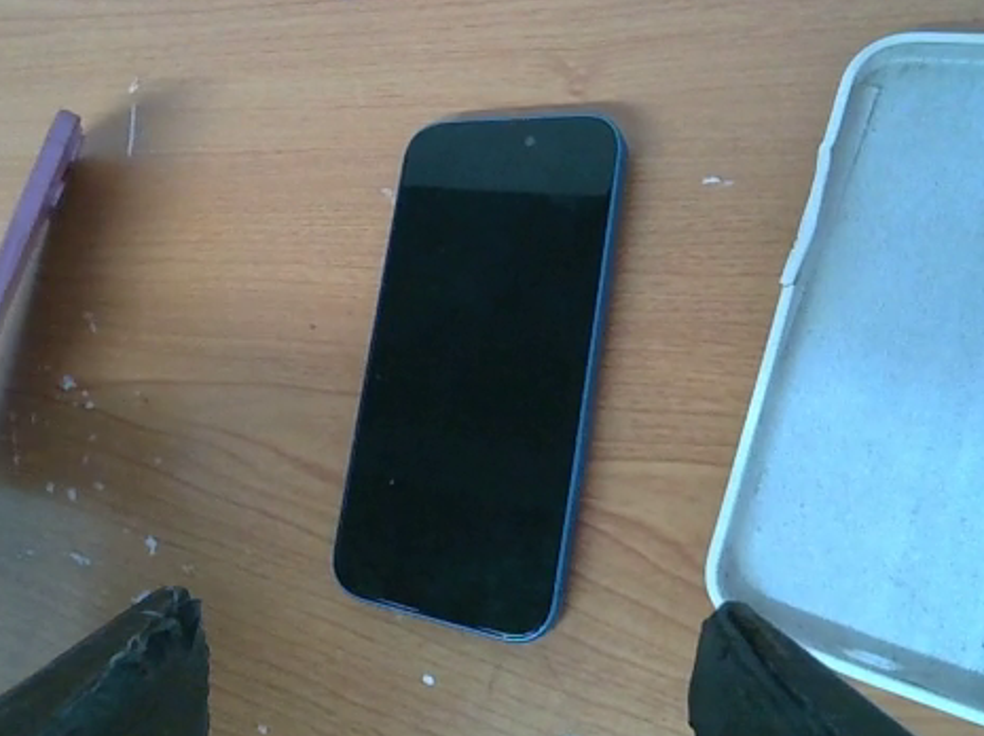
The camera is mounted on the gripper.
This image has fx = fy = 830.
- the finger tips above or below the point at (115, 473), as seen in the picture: below
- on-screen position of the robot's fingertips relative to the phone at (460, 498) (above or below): below
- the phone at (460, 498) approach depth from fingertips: 0.116 m
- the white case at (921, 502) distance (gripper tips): 0.140 m
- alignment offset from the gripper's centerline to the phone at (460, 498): 0.002 m to the right, then 0.072 m down
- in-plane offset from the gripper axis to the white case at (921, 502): 0.106 m to the right, then 0.045 m down
